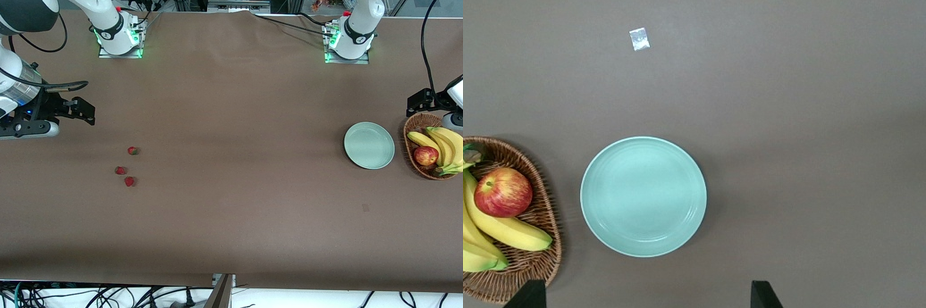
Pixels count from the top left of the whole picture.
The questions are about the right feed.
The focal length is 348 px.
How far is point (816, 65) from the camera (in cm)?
53.0
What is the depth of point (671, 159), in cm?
54.8
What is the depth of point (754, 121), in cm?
54.6
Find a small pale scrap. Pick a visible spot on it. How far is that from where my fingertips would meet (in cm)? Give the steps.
Where the fingertips would meet: at (649, 288), depth ≈ 16.4 cm
Small pale scrap: at (639, 40), depth ≈ 52.1 cm
Ahead = object depth - fingertip depth = 52.1 - 16.4 = 35.7 cm
Right of the fingertips ≈ -3.8 cm
Down from the fingertips ≈ -23.8 cm
Distance = sqrt(ahead^2 + right^2 + down^2) = sqrt(35.7^2 + (-3.8)^2 + (-23.8)^2) = 43.1 cm
